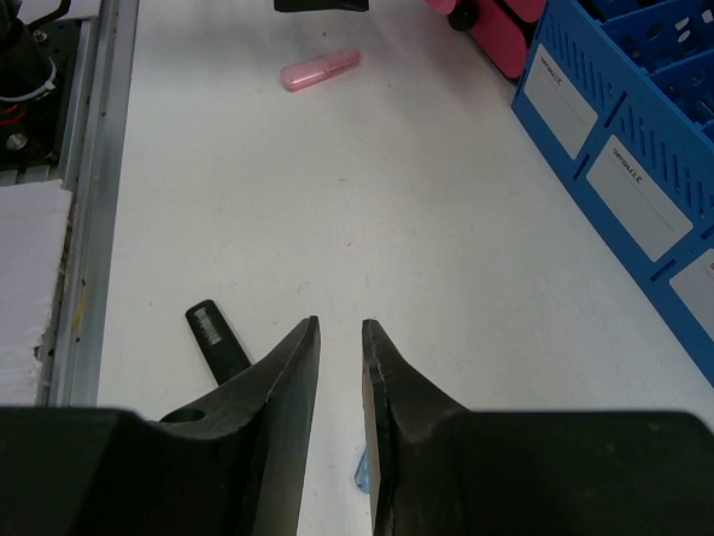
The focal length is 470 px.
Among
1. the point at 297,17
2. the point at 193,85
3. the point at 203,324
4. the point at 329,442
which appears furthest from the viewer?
the point at 297,17

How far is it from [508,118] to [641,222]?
6.65 inches

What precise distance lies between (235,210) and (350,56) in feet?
0.68

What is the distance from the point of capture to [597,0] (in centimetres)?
37.4

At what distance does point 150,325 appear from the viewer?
1.203ft

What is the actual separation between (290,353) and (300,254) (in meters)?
0.28

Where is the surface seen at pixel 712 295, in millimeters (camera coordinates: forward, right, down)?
(305, 234, 18)

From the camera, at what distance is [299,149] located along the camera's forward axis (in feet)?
1.46

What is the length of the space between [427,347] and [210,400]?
28.1 cm

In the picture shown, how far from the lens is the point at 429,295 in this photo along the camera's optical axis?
1.219 ft

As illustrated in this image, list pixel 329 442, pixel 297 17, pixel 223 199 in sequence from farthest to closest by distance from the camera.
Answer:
pixel 297 17, pixel 223 199, pixel 329 442

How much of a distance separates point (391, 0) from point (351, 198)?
27.9 centimetres

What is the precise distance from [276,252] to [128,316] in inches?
4.98

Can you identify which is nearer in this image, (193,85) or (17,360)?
(17,360)

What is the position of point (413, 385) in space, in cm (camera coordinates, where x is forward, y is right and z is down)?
(9.2, 1.1, 2.3)

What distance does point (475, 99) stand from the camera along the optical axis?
46.7 cm

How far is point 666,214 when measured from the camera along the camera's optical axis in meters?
0.32

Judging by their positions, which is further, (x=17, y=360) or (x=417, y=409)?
(x=17, y=360)

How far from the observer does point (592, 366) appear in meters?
0.34

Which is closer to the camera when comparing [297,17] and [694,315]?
[694,315]

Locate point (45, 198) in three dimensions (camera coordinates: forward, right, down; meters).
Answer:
(0.426, -0.282, -0.063)

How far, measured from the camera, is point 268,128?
458 mm

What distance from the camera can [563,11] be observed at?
1.143 ft
